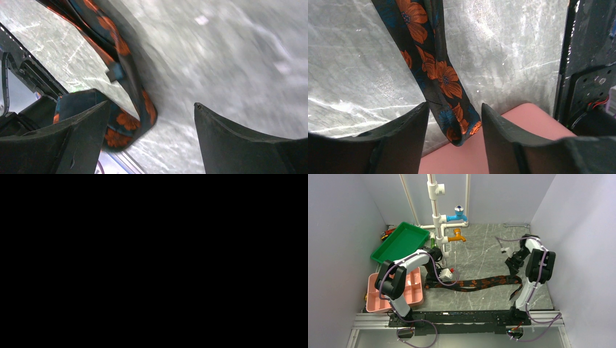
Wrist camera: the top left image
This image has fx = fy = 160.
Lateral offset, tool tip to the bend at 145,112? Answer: Laterally, the bend at 145,112 lies away from the gripper tips by 0.3in to the left.
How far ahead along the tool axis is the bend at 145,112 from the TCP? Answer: Along where the gripper points, the separation between its tips and the bend at 145,112 is 0.8in.
